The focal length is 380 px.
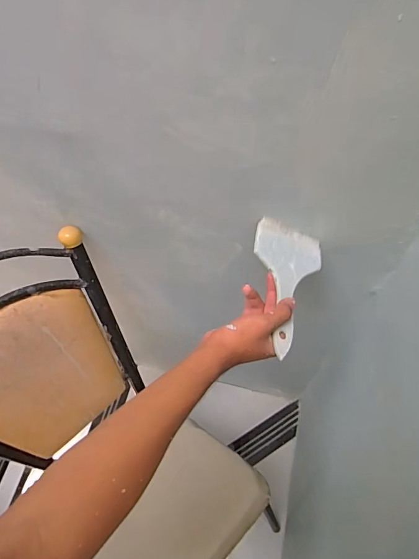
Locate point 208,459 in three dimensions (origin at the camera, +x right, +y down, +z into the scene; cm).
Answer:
(-0.2, 38.8, 82.8)

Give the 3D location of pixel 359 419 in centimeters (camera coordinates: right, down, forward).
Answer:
(47.7, 44.6, 122.5)

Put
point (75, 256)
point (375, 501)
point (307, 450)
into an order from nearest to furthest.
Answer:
point (75, 256) < point (375, 501) < point (307, 450)

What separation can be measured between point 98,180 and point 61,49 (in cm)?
18.8

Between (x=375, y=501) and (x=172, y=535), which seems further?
(x=375, y=501)

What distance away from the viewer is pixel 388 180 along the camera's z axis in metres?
0.427

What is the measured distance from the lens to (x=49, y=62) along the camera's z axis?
40.2 centimetres

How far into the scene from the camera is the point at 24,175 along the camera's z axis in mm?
595

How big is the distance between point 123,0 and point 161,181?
0.691 ft

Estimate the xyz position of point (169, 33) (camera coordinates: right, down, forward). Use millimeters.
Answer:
(-36, -224, 349)

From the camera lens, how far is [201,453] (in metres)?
0.840

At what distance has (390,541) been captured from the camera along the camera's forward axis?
3.359 feet

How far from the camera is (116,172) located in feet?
1.708

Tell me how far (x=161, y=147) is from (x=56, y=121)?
0.131m

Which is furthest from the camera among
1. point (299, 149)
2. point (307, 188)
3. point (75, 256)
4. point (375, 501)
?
point (375, 501)

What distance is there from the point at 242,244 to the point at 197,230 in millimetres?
74

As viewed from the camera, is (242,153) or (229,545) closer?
(242,153)

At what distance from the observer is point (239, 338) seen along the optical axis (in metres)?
0.454

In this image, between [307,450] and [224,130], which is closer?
[224,130]

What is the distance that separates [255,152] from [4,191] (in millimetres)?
473

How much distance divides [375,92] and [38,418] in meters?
0.783

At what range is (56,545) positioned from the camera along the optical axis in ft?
0.907

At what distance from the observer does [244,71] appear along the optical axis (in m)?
0.358
